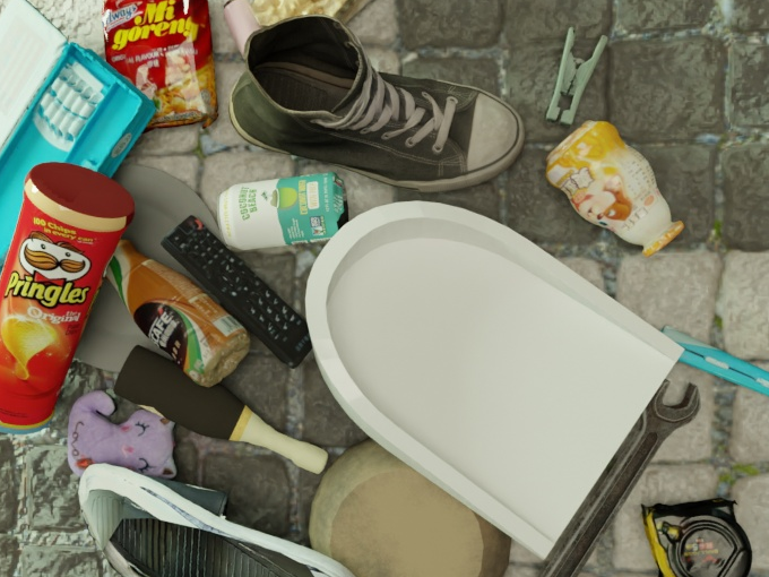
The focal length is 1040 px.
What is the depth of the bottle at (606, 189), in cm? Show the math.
Edges: (567, 136), (667, 245)
True size parallel to the image plane: about 11.3 cm
Size in pixels = sqrt((667 - 567)^2 + (245 - 136)^2) = 148 px
Depth = focal length * true size / size in pixels = 1040 * 11.3 / 148 = 79.4 cm
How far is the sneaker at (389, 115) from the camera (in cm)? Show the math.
Edges: (243, 68), (522, 147)
True size parallel to the image plane: about 22.0 cm
Size in pixels = sqrt((522 - 243)^2 + (147 - 68)^2) = 290 px
Depth = focal length * true size / size in pixels = 1040 * 22.0 / 290 = 78.9 cm
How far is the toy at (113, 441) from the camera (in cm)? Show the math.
Edges: (66, 440), (174, 440)
True size parallel to the image plane: about 9.2 cm
Size in pixels = 174 - 66 = 108 px
Depth = focal length * true size / size in pixels = 1040 * 9.2 / 108 = 88.6 cm
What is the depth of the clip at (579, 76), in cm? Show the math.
Edges: (574, 27), (547, 120)
True size parallel to the image plane: about 7.6 cm
Size in pixels = sqrt((574 - 547)^2 + (120 - 27)^2) = 97 px
Depth = focal length * true size / size in pixels = 1040 * 7.6 / 97 = 81.5 cm
